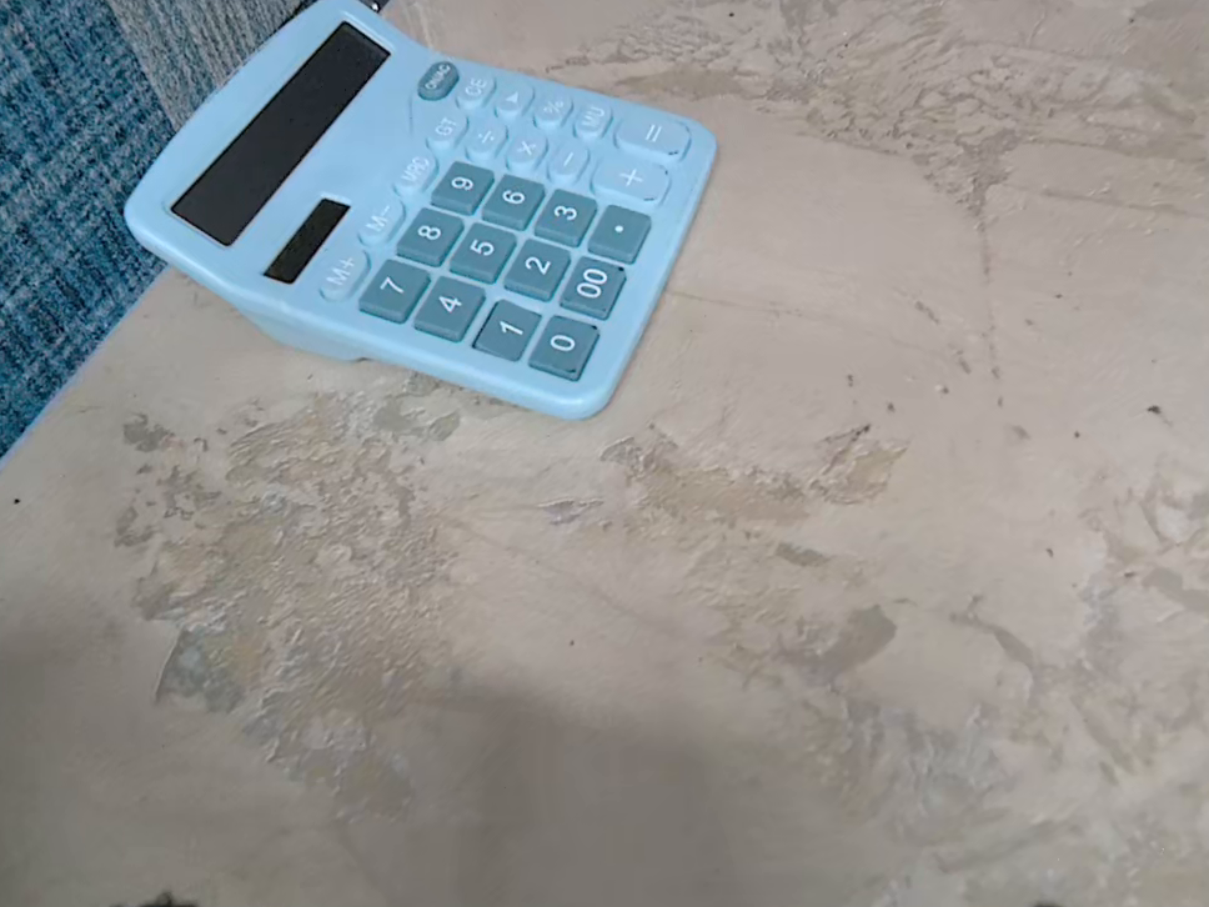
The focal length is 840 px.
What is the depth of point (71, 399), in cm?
26.1
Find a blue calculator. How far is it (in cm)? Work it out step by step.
Pixel: (440, 215)
Opposite edges: (186, 122), (658, 294)
Span in pixels = √((658 - 186)² + (294 - 122)²) = 502 px
True span ≈ 15.1 cm
Depth = focal length · true span / span in pixels = 840 · 15.1 / 502 = 25.3 cm
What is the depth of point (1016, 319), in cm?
23.8
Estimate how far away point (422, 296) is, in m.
0.240
